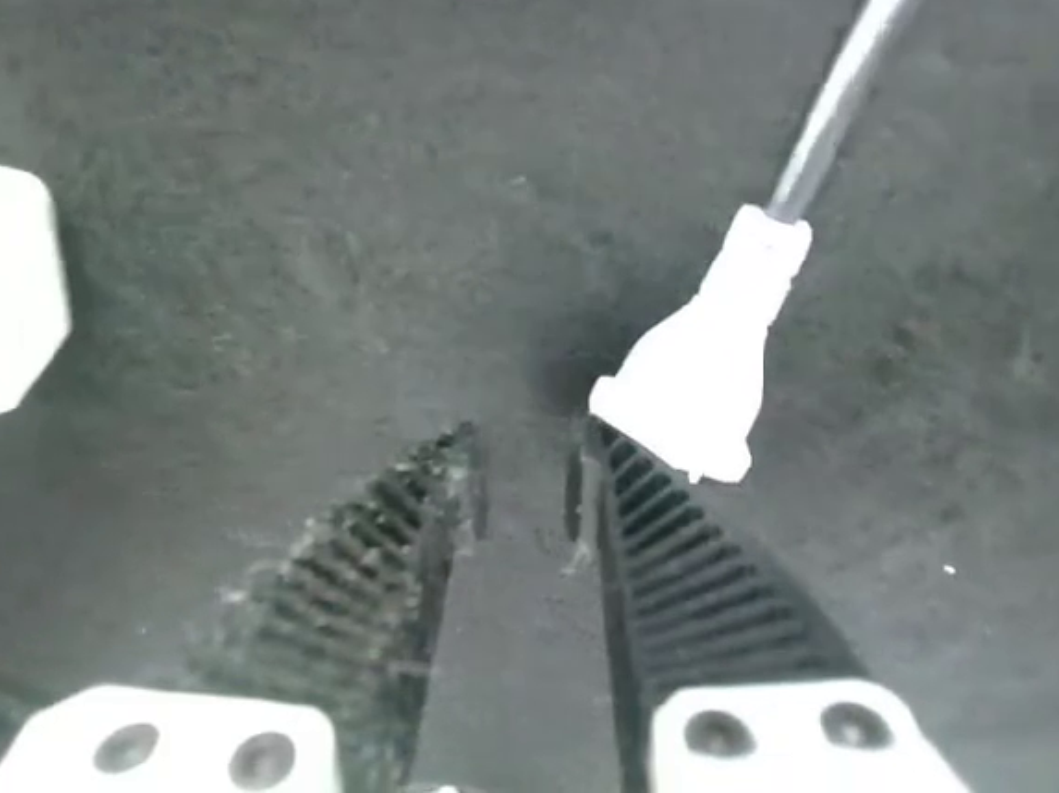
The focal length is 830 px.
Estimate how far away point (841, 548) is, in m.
0.14
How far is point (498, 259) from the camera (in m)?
0.12
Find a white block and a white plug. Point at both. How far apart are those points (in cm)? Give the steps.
White block: at (2, 285), depth ≈ 11.0 cm
White plug: at (714, 359), depth ≈ 11.9 cm
Offset in the image plane ≈ 9.5 cm
Depth offset = 11.9 - 11.0 = 0.9 cm
Total distance = √(offset in the image plane² + depth offset²) = √(9.5² + 0.9²) = 9.5 cm
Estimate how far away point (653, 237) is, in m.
0.11
